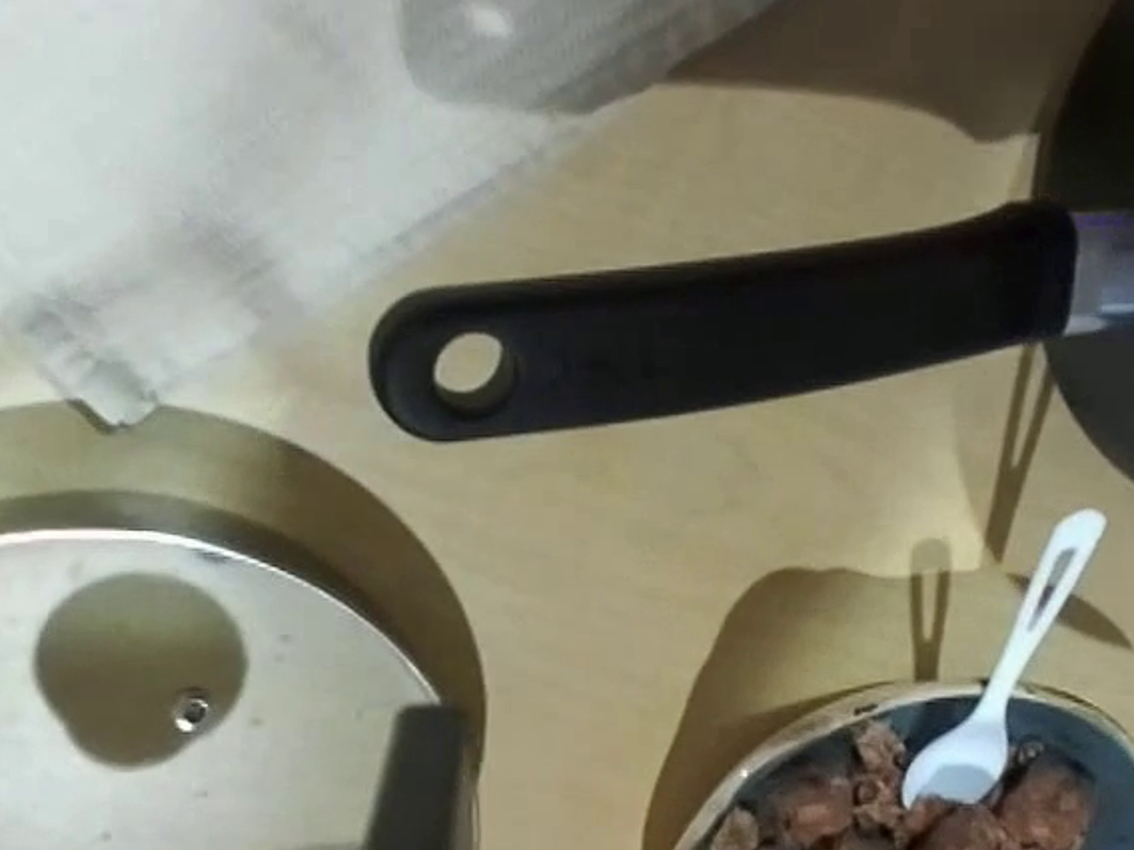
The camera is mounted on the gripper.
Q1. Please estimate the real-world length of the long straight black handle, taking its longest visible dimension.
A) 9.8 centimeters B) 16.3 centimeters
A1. B) 16.3 centimeters

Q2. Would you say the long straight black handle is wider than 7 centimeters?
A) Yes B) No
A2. B) No

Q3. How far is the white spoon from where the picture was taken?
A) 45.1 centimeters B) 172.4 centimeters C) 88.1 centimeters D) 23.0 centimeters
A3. A) 45.1 centimeters

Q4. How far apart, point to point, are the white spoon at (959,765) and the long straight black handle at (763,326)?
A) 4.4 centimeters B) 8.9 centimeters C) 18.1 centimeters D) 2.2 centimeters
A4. C) 18.1 centimeters

